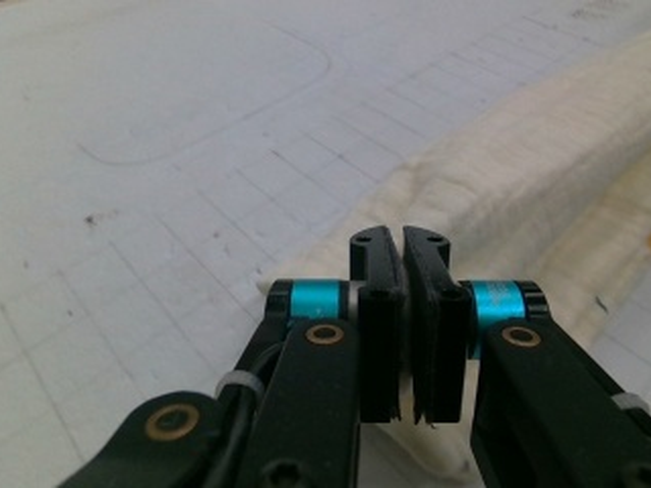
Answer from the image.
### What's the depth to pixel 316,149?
The depth is 8.1 inches.

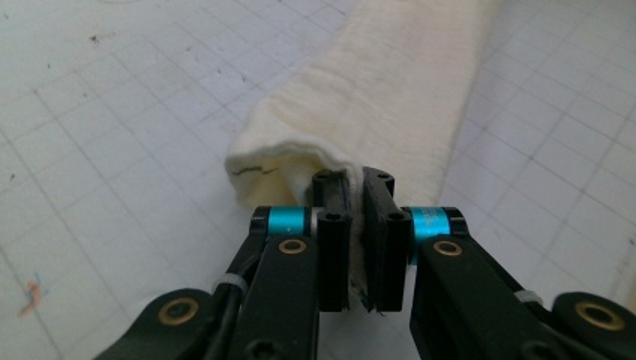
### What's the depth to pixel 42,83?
The depth is 6.2 inches.

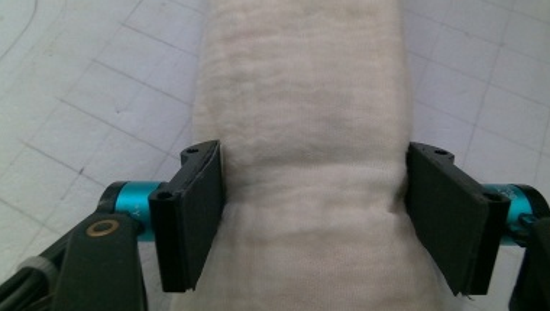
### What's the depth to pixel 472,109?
The depth is 4.5 inches.

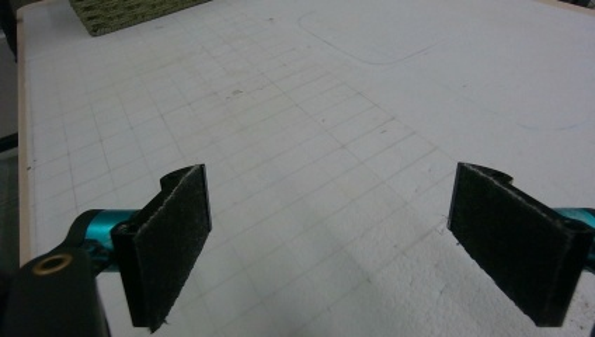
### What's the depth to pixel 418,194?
The depth is 7.0 inches.

